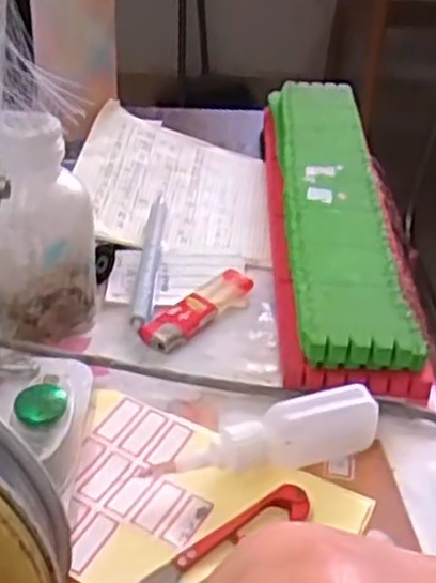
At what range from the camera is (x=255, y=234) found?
569 millimetres

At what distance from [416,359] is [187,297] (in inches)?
5.44

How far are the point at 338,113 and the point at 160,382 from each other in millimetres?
298

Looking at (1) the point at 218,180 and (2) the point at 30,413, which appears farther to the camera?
(1) the point at 218,180

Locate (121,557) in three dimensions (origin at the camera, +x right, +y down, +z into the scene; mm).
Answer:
(-42, 114, 355)

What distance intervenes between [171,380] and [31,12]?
307mm

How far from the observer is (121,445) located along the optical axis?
0.407 m

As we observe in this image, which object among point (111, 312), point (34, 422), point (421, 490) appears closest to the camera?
point (34, 422)

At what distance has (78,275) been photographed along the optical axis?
1.571 ft

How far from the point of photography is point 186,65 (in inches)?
71.93

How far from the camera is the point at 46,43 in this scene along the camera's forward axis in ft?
1.990

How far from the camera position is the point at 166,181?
0.603 metres

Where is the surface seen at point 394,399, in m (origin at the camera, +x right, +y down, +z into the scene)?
(0.092, 0.057, 0.448)

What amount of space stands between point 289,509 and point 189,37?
1.551 meters

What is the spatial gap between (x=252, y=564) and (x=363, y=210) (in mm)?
354

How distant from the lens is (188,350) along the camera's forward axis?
47.3cm

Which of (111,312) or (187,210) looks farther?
(187,210)

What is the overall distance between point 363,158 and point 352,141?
27 millimetres

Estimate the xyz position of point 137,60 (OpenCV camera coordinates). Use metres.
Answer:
(-0.176, -0.499, 1.765)

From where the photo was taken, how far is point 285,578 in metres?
0.206

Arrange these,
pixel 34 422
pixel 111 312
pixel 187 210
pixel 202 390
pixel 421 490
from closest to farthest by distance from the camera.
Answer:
1. pixel 34 422
2. pixel 421 490
3. pixel 202 390
4. pixel 111 312
5. pixel 187 210

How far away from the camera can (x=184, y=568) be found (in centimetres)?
35.1
